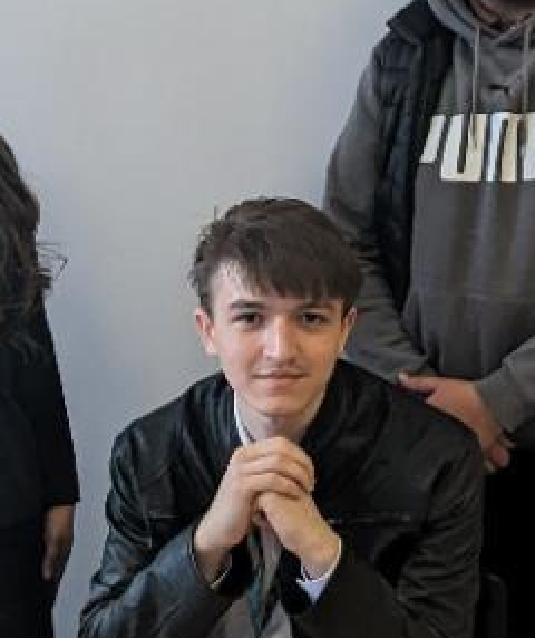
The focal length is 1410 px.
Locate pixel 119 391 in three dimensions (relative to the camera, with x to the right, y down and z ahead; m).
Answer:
(-0.25, 0.12, 2.41)

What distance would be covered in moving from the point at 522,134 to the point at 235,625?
0.81m

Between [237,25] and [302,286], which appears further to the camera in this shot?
[237,25]

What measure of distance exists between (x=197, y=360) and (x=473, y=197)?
0.60m

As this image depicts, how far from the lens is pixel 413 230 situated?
208 centimetres

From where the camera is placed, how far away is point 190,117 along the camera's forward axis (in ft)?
7.60

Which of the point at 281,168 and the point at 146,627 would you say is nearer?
the point at 146,627

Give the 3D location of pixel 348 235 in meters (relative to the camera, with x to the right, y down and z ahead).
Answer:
(0.12, -0.12, 2.12)

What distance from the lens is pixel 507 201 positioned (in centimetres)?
202

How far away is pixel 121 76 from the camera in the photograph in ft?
7.55

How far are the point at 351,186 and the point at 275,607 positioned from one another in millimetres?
720

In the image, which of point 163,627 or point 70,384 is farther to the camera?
point 70,384

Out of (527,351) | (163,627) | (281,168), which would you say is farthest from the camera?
(281,168)

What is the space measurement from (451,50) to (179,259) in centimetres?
58

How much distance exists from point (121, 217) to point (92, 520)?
1.73 feet

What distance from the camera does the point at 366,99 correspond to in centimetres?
212

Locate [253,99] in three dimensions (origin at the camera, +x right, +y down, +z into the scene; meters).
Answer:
(-0.02, -0.35, 2.30)

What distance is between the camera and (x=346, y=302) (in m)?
1.67

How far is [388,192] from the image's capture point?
210 centimetres

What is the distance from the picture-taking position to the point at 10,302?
2076 mm

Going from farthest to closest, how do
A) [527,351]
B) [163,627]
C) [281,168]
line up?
[281,168]
[527,351]
[163,627]

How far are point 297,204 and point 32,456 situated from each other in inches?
25.2

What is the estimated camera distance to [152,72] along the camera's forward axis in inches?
90.6
